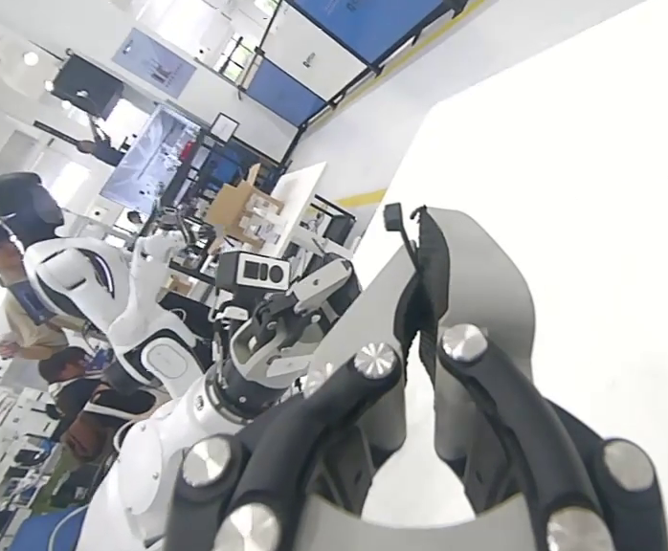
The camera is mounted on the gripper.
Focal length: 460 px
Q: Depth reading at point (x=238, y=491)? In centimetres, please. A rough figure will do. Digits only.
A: 7
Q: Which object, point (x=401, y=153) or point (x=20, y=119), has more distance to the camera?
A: point (x=20, y=119)
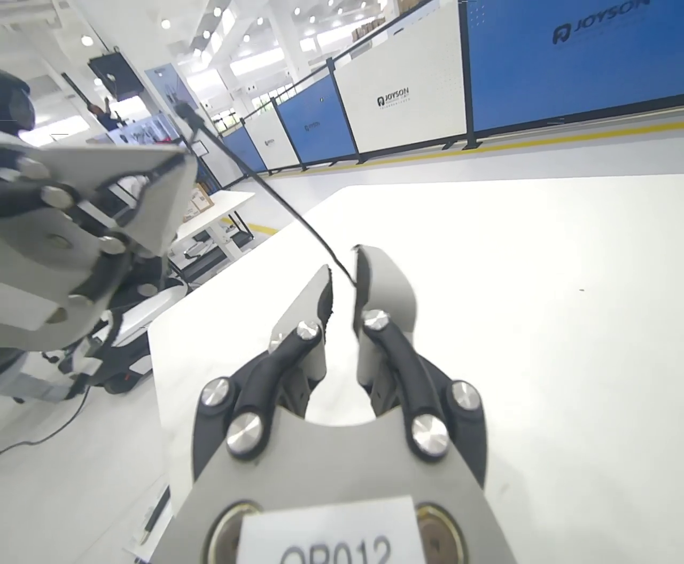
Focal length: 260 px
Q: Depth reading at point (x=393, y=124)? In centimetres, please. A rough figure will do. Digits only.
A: 251
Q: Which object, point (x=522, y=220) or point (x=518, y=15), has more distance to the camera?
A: point (x=518, y=15)
